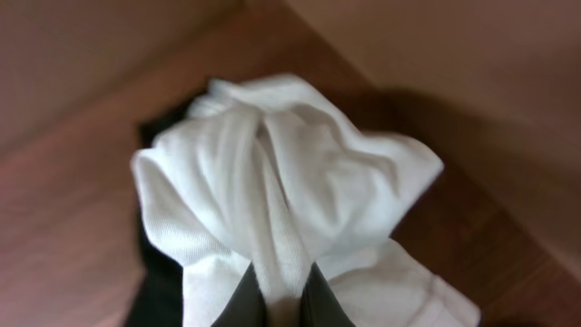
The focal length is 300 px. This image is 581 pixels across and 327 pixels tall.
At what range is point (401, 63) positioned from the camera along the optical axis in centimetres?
28.1

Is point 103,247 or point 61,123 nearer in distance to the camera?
point 103,247

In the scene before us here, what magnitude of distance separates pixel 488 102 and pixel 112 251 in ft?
1.226

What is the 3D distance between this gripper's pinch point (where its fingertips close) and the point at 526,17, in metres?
0.197

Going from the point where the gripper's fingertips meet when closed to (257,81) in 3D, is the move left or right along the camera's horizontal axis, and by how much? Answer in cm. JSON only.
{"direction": "left", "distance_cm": 3.7}

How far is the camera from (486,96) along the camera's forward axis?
22.3cm

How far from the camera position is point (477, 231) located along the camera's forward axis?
27.2 cm

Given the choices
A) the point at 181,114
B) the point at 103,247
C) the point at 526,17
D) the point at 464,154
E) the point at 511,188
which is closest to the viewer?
the point at 526,17

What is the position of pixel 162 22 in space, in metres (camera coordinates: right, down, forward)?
(-0.154, -0.172, 0.357)

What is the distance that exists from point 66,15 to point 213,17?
16.9 centimetres

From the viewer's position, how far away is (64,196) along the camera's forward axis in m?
0.333

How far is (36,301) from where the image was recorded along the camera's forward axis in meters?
0.294

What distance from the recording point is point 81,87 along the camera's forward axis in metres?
0.362

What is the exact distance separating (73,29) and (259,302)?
0.365 m

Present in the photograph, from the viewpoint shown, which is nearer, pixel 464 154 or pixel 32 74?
pixel 464 154

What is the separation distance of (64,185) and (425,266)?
1.302 ft

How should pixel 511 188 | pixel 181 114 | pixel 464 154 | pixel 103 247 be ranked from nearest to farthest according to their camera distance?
pixel 511 188 < pixel 464 154 < pixel 103 247 < pixel 181 114

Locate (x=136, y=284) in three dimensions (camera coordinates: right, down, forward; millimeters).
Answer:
(-150, 121, 289)

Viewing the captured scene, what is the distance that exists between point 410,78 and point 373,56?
0.052 m

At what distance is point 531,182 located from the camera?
0.233 metres

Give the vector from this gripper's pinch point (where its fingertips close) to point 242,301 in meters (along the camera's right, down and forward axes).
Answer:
(-0.010, -0.005, -0.031)

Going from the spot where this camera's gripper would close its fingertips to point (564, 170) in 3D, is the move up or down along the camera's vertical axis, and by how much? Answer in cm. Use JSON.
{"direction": "up", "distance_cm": 2.9}

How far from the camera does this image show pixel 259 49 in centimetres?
37.9

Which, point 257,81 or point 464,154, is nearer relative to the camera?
point 464,154

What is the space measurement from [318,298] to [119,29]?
381 millimetres

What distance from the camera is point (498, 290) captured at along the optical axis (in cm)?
25.3

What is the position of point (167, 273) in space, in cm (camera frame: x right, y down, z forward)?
(-10.9, 10.1, 26.6)
